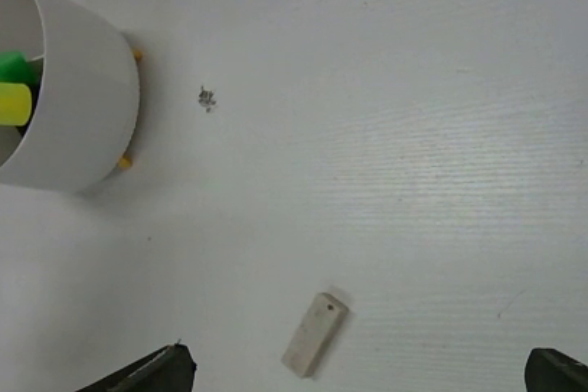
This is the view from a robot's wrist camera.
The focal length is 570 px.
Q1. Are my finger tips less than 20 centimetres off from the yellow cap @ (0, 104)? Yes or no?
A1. No.

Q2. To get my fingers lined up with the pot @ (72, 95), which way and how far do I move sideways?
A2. 19.5 centimetres left, approximately.

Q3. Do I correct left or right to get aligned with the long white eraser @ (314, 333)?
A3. Left, that's it.

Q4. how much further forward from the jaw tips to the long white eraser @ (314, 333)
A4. About 12.6 centimetres, forward only.

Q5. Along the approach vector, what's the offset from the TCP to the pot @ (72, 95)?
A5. Approximately 26.5 centimetres.

